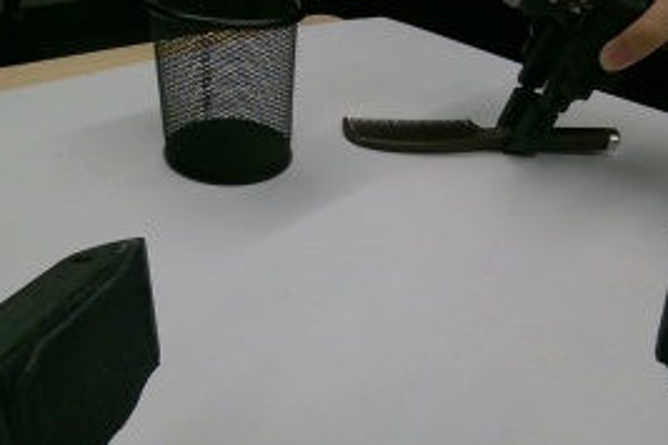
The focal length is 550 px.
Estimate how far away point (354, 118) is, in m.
0.439
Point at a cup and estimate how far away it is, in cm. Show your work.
Location: (226, 106)
Edge pixels: (158, 81), (293, 81)
Size in pixels = 293 − 158 = 135 px
Real size ≈ 7.6 cm
Depth = focal length × real size / size in pixels = 550 × 7.6 / 135 = 31.0 cm
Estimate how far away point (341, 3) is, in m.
1.476
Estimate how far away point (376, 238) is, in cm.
31.4
